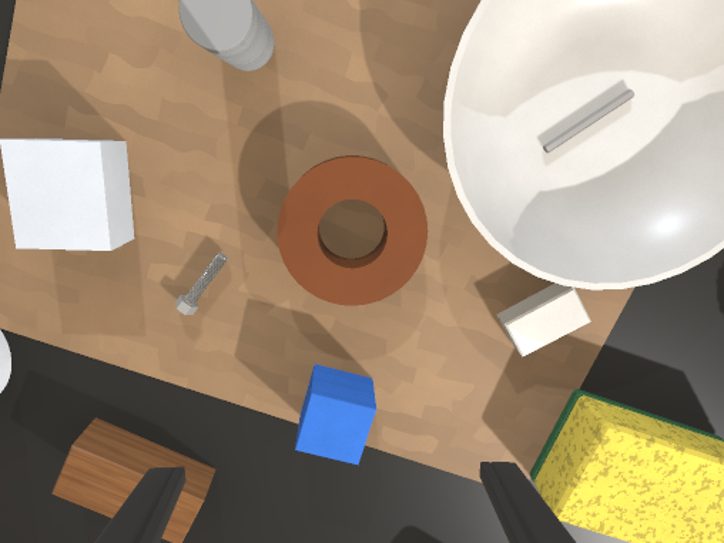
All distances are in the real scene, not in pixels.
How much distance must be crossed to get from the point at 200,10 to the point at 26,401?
0.228m

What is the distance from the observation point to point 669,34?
0.745ft

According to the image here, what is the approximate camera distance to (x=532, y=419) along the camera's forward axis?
28.2 cm

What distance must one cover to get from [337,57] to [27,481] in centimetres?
28.7

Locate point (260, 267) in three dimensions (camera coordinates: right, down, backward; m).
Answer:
(-0.051, -0.002, -0.253)

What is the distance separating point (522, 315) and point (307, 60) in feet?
0.514

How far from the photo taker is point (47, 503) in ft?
0.940

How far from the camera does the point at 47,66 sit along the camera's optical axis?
0.736 ft

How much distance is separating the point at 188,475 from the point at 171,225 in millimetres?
135

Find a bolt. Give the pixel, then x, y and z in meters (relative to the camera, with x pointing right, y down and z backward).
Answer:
(191, 298), at (-0.085, 0.013, -0.248)

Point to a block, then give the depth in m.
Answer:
(337, 415), 0.241 m

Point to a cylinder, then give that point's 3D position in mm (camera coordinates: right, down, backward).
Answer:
[225, 20], at (-46, -84, -170)

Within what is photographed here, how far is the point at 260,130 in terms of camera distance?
9.28 inches

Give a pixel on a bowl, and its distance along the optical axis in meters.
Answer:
[654, 147], 0.241 meters

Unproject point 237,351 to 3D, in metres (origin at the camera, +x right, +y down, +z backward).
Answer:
(-0.066, 0.042, -0.264)

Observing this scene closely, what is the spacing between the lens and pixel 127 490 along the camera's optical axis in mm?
255

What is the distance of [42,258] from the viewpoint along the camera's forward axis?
0.247m

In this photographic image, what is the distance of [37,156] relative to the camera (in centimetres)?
20.9
